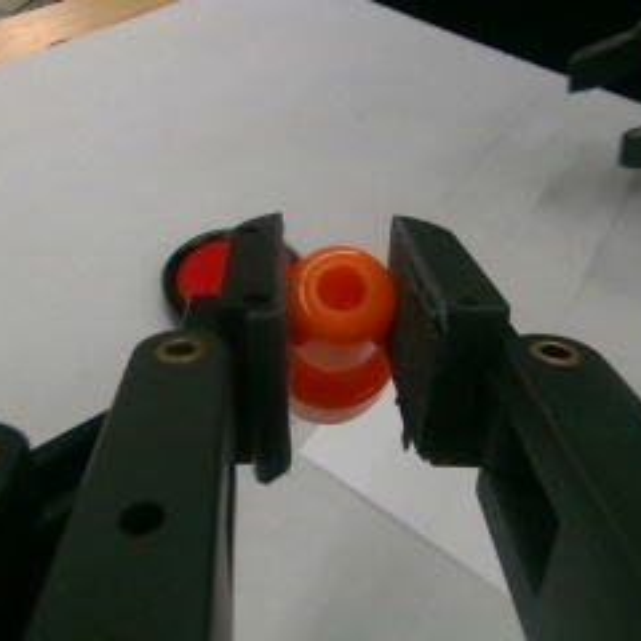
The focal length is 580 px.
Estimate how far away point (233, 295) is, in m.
0.083
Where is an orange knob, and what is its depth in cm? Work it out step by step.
Location: (340, 287)
Edges: (341, 247), (341, 420)
Apparent span = 420 - 247 = 173 px
True span: about 3.3 cm
Depth = focal length * true span / apparent span = 580 * 3.3 / 173 = 11.1 cm
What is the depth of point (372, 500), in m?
0.213
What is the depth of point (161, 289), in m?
0.269
